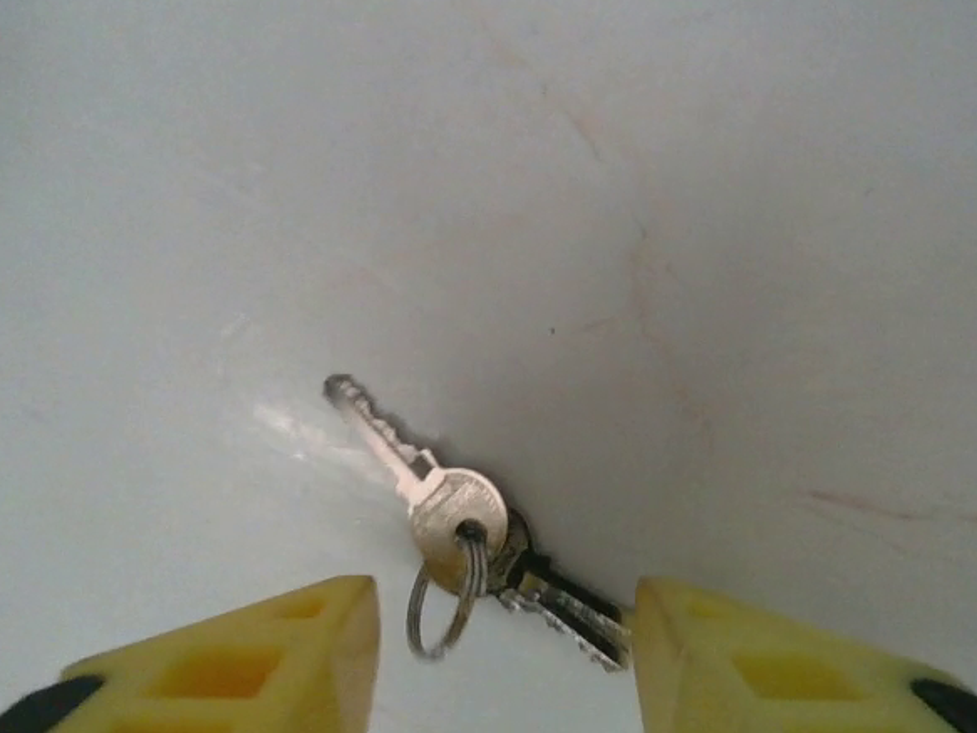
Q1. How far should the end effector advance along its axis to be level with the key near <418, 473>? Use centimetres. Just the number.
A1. 2.4

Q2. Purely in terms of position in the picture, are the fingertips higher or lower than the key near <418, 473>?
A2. lower

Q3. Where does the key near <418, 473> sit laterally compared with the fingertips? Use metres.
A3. 0.015 left

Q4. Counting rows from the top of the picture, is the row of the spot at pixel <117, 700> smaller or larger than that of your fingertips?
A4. larger

